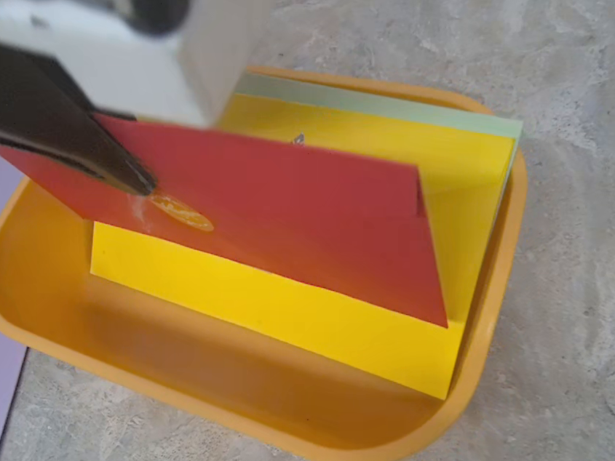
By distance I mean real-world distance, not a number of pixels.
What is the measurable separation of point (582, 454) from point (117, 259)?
254mm

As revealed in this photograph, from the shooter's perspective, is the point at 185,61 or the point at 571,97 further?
the point at 571,97

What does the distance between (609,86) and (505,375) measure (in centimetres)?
17.8

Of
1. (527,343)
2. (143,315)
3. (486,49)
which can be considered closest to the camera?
(527,343)

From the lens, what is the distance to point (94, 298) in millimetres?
286

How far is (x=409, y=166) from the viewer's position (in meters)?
0.11

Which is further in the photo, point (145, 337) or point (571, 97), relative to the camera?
point (571, 97)

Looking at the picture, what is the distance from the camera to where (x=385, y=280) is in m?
0.19

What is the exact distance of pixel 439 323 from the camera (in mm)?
199

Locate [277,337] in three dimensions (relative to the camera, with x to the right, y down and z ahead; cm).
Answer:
(-1.5, 5.1, 24.2)

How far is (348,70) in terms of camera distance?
1.134ft

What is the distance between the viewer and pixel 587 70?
11.86 inches

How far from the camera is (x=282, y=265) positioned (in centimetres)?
22.1

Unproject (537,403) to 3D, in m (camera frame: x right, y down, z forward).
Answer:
(0.106, 0.075, 0.215)

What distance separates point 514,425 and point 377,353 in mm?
70

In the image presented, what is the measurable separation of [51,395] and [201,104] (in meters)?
0.24

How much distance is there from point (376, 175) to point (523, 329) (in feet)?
0.49

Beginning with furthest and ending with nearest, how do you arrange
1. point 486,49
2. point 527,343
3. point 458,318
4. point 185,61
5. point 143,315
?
point 486,49, point 143,315, point 527,343, point 458,318, point 185,61

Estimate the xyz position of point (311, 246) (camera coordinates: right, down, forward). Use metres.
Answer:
(0.001, 0.007, 0.191)

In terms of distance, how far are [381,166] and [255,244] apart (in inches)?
4.01

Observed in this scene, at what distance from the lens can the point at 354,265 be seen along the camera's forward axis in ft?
0.62

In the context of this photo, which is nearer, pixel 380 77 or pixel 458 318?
pixel 458 318

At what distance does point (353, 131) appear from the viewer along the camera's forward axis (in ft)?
0.70
